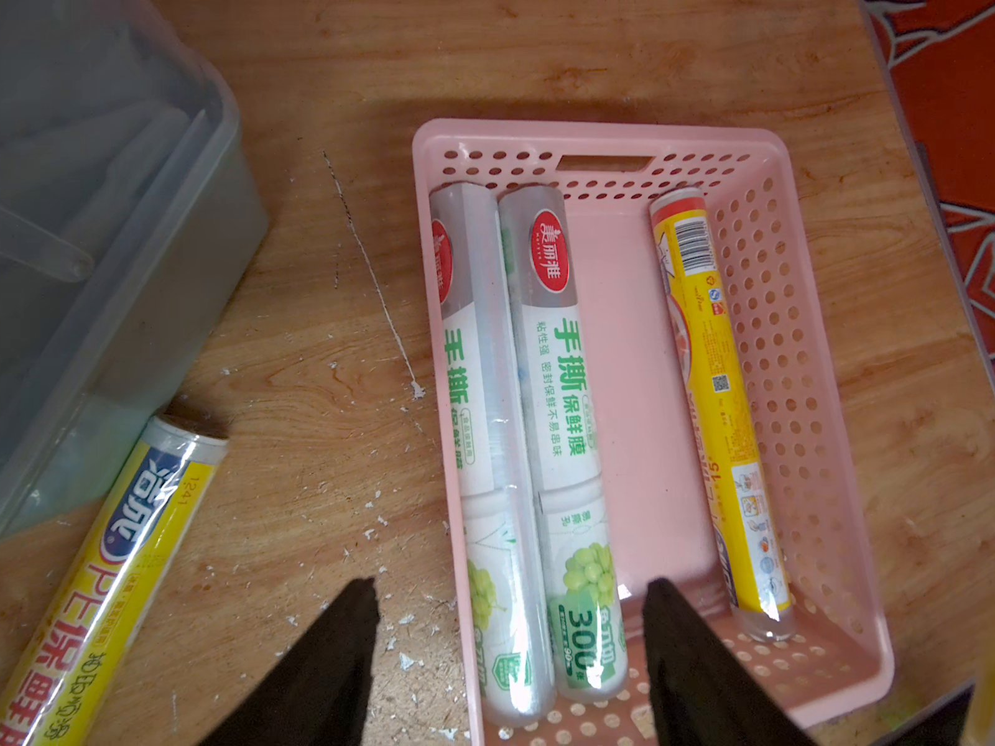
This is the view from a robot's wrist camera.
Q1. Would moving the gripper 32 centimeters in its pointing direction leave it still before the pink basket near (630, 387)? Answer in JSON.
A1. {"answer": false}

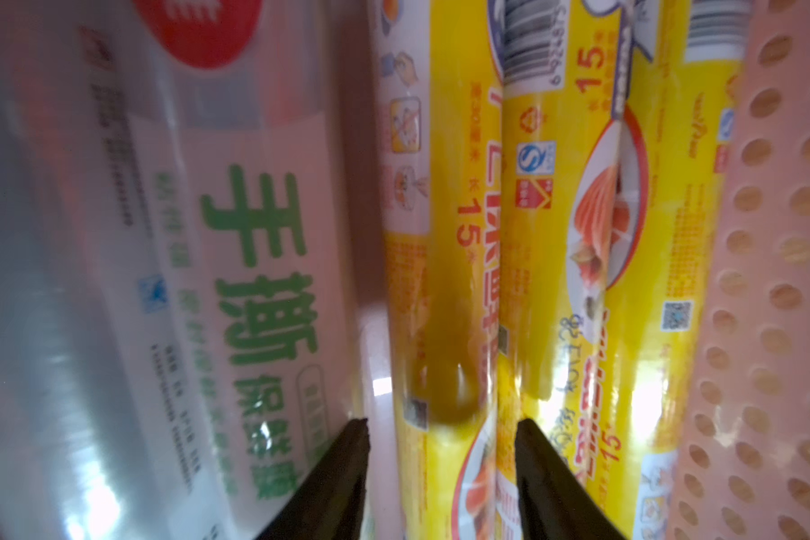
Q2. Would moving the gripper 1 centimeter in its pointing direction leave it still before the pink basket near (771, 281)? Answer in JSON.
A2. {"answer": true}

